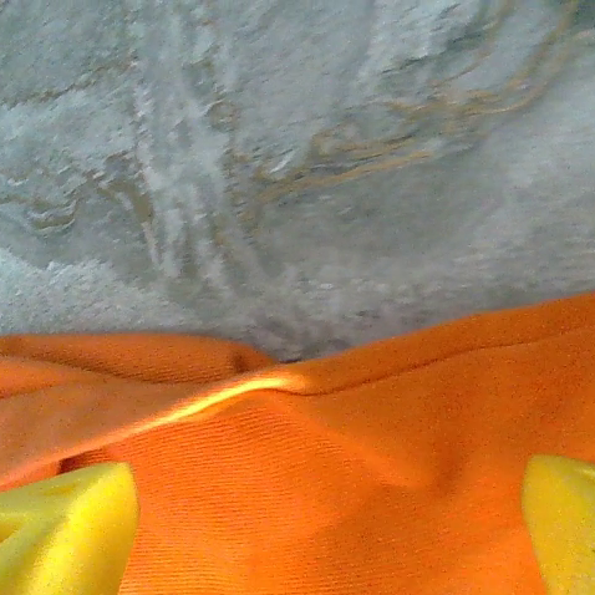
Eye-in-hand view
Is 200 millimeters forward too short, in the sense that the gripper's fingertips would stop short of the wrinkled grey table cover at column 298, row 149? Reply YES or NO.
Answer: NO.
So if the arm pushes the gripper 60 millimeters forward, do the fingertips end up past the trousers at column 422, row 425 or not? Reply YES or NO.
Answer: YES.
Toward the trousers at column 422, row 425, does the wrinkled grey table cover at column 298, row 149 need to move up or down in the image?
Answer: Down.
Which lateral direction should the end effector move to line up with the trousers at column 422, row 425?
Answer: Right.
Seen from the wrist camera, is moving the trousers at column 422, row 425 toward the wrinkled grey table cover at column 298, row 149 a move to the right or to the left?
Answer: Left.
